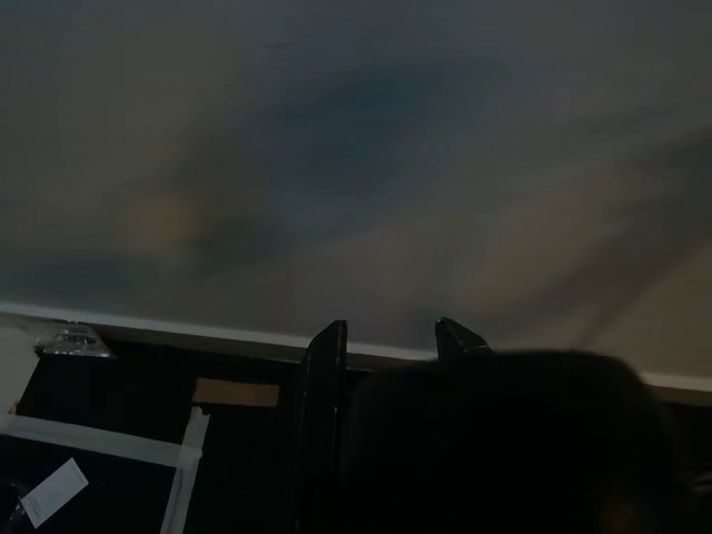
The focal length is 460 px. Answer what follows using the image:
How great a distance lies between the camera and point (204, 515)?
55.7cm

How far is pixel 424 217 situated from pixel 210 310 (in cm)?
31.9

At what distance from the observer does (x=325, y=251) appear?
379 millimetres

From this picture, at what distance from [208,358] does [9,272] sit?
0.836 feet

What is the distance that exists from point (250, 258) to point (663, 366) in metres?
0.492

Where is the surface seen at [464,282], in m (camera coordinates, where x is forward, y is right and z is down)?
(0.400, 0.093, 0.013)

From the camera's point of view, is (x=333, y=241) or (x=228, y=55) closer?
(x=228, y=55)

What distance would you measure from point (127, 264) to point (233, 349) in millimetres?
222

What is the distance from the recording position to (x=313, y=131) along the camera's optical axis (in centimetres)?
25.6

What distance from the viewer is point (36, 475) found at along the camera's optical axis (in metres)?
0.568

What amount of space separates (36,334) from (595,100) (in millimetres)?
709

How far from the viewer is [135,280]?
0.480 m

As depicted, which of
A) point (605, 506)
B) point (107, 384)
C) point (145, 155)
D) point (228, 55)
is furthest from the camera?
point (107, 384)

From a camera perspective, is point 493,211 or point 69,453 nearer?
point 493,211

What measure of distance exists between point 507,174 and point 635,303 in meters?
0.220

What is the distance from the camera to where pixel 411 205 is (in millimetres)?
307

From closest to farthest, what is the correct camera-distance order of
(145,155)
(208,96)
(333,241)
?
(208,96)
(145,155)
(333,241)

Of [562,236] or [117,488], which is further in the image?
[117,488]

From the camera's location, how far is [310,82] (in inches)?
8.88

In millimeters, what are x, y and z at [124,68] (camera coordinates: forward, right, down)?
(230, -120, -102)

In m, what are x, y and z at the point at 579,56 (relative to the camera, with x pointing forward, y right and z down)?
(0.197, 0.097, -0.093)

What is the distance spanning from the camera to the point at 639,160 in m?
0.248

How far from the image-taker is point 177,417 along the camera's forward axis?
602mm
